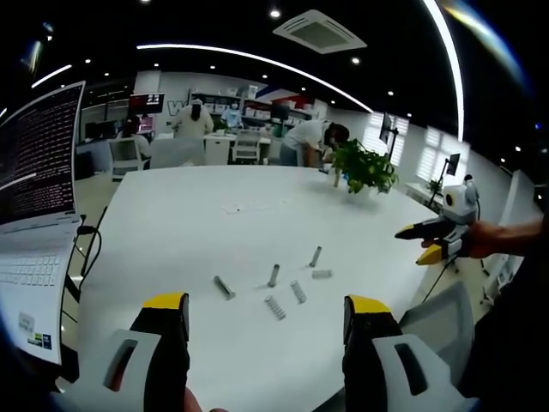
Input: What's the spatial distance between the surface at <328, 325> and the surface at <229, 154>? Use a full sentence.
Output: The distance from the surface at <328, 325> to the surface at <229, 154> is 3.12 metres.
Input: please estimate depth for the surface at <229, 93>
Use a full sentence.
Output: Seen from the camera, the surface at <229, 93> lies at a depth of 4.65 metres.
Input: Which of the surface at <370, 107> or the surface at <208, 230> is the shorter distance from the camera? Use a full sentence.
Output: Comparing the surface at <370, 107> with the surface at <208, 230>, the nearer to the camera is the surface at <208, 230>.
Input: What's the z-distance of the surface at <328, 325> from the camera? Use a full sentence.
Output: In camera coordinates, the surface at <328, 325> has a depth of 0.29 metres.
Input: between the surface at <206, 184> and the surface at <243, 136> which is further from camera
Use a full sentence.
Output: Looking at the surface at <206, 184> and the surface at <243, 136>, the one further back is the surface at <243, 136>.
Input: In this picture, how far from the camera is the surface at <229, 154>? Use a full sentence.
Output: In camera coordinates, the surface at <229, 154> has a depth of 3.02 metres.
